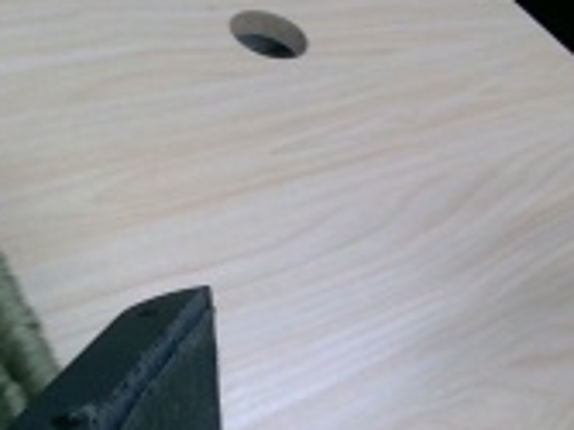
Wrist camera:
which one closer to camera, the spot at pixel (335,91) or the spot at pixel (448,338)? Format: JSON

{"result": "spot at pixel (448,338)"}

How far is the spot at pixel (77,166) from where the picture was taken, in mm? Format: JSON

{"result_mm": 373}

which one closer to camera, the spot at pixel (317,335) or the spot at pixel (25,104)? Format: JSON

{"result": "spot at pixel (317,335)"}

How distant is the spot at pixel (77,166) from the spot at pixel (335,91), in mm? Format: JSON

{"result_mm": 167}

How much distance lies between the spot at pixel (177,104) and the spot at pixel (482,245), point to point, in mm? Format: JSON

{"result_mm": 183}

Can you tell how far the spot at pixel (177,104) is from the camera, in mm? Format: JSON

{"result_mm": 422}

